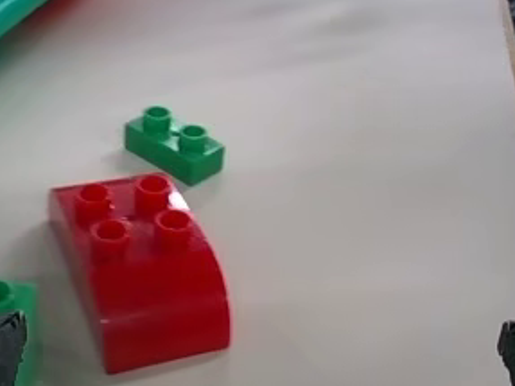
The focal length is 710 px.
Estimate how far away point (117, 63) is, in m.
0.28
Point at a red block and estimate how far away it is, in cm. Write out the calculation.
Position in the image: (140, 259)
Edges: (80, 290), (206, 244)
Apparent size = sqrt((206 - 80)^2 + (290 - 244)^2) = 134 px
True size ≈ 3.2 cm
Depth = focal length * true size / apparent size = 710 * 3.2 / 134 = 17.0 cm
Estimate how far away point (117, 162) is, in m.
0.23
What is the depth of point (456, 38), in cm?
31.9
